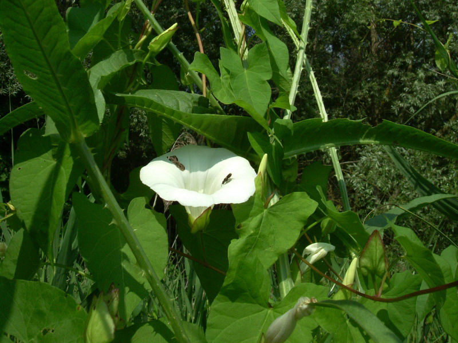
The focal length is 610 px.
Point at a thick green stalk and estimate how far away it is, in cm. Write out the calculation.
Pixel: (332, 148)
Opposite edges: (306, 58), (348, 210)
Size in the image = sqrt((348 - 306)^2 + (210 - 58)^2) = 158 px
True size: about 9.4 cm
Depth = focal length * true size / size in the image = 610 * 9.4 / 158 = 36.3 cm
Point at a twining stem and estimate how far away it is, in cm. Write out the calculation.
Pixel: (197, 260)
Opposite edges: (168, 247), (225, 274)
Size in the image = sqrt((225 - 168)^2 + (274 - 247)^2) = 63 px
True size: about 3.4 cm
Depth = focal length * true size / size in the image = 610 * 3.4 / 63 = 32.9 cm
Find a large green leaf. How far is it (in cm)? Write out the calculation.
Pixel: (194, 116)
Opposite edges: (112, 96), (257, 158)
Size in the image = sqrt((257 - 112)^2 + (158 - 96)^2) = 158 px
True size: about 8.1 cm
Depth = focal length * true size / size in the image = 610 * 8.1 / 158 = 31.3 cm
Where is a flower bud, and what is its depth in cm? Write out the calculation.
Pixel: (347, 282)
Opposite edges: (340, 299), (356, 257)
Size in the image = sqrt((356 - 340)^2 + (299 - 257)^2) = 45 px
True size: about 2.3 cm
Depth = focal length * true size / size in the image = 610 * 2.3 / 45 = 31.2 cm
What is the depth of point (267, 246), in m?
0.289
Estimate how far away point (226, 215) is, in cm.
33.3
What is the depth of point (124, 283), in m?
0.291
